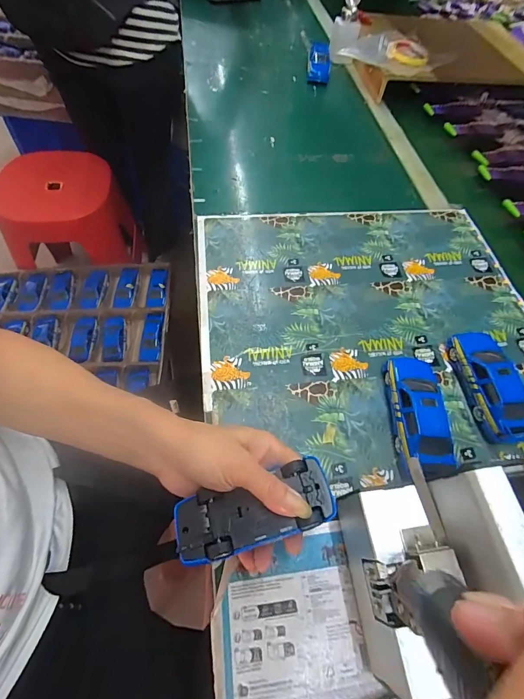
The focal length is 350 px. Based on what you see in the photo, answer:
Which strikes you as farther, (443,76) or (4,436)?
(443,76)

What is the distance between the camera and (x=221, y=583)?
0.324 meters

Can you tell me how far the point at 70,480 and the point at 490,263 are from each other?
674 mm

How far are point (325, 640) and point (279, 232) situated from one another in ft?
1.548

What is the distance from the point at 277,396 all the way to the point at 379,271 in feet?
0.812

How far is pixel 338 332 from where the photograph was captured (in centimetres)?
45.2

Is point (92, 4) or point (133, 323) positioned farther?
point (133, 323)

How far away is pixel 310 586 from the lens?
0.334m

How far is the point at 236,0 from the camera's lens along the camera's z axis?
3.226 ft

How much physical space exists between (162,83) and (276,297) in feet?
3.197

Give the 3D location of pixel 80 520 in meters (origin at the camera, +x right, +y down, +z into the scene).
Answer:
(-0.225, 0.206, 0.461)

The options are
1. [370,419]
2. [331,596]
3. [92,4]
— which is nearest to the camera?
[331,596]

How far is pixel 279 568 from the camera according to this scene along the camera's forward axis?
338mm

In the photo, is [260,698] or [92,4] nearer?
[260,698]

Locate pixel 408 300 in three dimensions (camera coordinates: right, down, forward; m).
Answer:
(0.205, -0.074, 0.483)

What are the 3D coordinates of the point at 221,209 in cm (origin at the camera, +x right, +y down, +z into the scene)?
(-6.4, -23.0, 53.7)

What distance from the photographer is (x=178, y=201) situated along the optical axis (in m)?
1.343

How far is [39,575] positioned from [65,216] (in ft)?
2.614

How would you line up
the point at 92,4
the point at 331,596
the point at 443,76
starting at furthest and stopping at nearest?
the point at 443,76 > the point at 92,4 > the point at 331,596

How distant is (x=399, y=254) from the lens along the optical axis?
52.1 cm

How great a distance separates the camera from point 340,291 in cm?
48.2

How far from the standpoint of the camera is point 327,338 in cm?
44.5

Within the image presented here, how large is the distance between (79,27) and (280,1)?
734 millimetres
